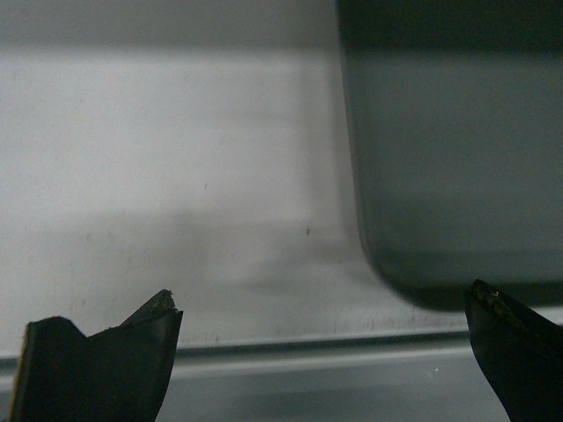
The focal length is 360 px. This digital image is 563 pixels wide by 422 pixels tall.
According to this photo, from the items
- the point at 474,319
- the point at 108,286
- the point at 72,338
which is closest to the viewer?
the point at 72,338

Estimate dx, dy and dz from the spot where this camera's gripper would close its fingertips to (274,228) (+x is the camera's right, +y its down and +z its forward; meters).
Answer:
(-0.015, -0.018, 0.050)

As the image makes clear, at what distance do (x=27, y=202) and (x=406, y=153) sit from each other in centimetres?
16.3

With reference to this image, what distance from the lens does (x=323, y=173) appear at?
0.161m

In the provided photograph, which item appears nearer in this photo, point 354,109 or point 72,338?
point 72,338

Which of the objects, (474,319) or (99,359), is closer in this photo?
(99,359)

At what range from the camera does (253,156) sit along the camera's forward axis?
0.158m

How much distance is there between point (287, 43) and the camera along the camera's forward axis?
0.172 meters

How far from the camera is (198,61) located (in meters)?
0.165

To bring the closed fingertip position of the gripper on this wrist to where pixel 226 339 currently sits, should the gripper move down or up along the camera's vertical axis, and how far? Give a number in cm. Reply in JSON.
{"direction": "down", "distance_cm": 2.6}

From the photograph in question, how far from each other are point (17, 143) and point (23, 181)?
1.8 cm

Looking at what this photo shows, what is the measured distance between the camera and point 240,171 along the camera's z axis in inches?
6.12

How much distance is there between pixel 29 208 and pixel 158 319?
3.81 inches

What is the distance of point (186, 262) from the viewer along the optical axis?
14.2 cm

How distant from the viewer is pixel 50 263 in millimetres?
140

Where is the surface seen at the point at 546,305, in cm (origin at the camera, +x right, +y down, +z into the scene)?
(10.1, 3.5, 14.0)

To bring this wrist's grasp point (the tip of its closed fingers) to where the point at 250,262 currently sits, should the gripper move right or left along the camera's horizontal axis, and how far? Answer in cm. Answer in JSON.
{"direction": "left", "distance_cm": 2.5}

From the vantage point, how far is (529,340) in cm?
8.0

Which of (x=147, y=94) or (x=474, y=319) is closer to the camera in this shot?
(x=474, y=319)

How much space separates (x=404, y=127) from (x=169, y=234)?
0.377 feet

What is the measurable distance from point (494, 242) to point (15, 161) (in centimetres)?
20.9

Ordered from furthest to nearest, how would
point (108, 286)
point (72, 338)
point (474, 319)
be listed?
point (108, 286) > point (474, 319) > point (72, 338)

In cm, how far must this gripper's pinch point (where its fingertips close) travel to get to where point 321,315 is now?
4.8

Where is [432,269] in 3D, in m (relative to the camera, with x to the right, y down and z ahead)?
(0.057, 0.021, 0.143)

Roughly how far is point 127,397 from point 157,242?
78 mm

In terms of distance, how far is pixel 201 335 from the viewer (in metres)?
0.138

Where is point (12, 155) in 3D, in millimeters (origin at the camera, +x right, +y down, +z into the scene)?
(-118, -27, 150)
